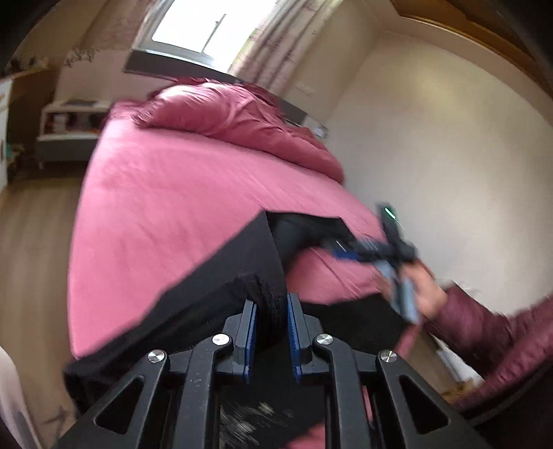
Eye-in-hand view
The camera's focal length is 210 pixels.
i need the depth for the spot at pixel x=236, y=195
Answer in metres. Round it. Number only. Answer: 0.59
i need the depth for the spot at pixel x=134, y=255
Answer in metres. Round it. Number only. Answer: 0.28
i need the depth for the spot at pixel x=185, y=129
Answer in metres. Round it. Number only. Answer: 0.87
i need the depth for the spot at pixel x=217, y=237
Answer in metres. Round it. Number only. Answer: 0.41
